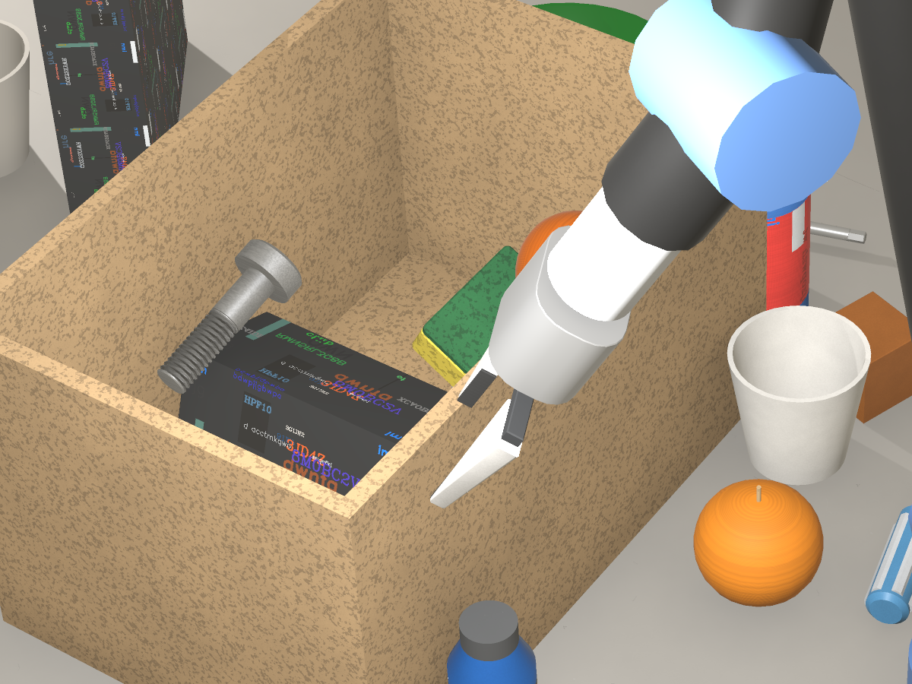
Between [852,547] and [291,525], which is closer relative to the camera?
[291,525]

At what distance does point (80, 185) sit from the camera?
2043 millimetres

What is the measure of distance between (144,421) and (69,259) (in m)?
0.151

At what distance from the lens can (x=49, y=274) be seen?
5.697 ft

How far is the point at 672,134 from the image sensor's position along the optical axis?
128.3 cm

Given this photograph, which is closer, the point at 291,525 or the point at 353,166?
the point at 291,525

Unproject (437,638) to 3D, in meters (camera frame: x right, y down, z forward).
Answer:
(-0.010, 0.152, 1.698)

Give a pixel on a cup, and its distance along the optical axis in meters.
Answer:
(798, 390), 1.910 meters

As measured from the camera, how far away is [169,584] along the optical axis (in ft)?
5.605

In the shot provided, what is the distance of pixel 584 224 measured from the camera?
1340 mm

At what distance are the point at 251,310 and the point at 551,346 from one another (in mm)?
501

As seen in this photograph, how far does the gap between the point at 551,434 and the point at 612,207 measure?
419mm

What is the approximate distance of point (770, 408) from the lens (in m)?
1.835

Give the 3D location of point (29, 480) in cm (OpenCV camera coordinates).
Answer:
(-22.2, 7.2, 173.1)

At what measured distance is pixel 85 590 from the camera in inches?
69.46

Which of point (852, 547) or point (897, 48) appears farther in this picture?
point (852, 547)

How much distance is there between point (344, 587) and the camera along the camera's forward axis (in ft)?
5.283

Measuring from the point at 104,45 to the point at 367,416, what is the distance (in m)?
0.319
